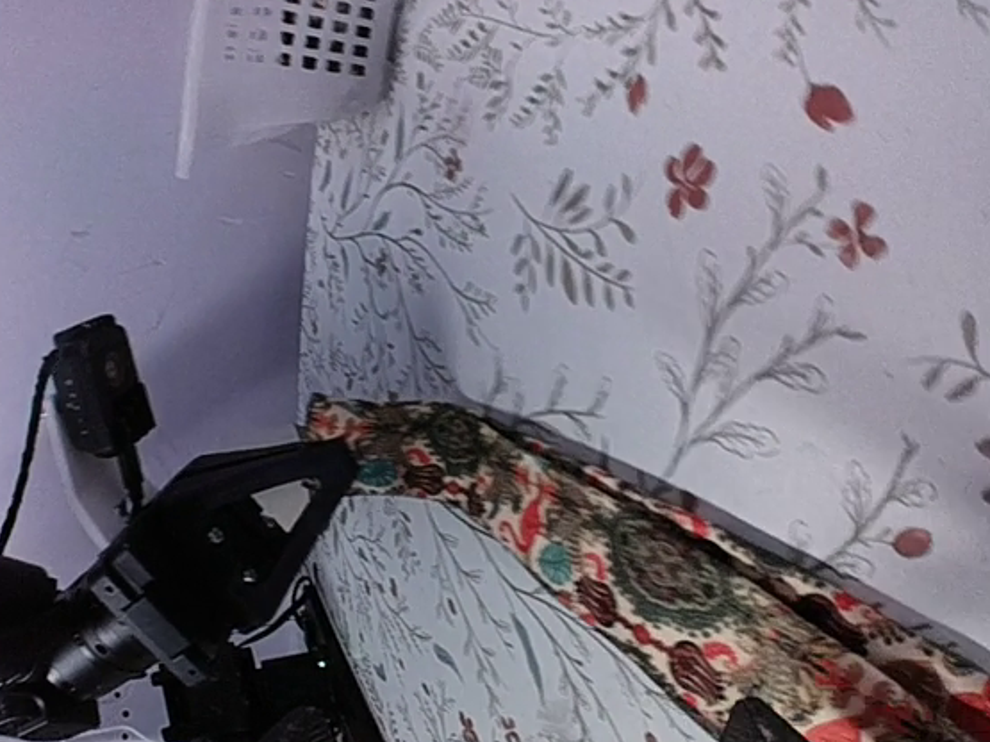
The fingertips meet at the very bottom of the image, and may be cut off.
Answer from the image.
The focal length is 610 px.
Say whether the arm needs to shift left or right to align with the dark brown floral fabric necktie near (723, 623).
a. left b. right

b. right

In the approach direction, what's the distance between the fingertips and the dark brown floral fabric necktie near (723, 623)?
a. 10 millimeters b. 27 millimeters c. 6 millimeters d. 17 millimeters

b. 27 millimeters

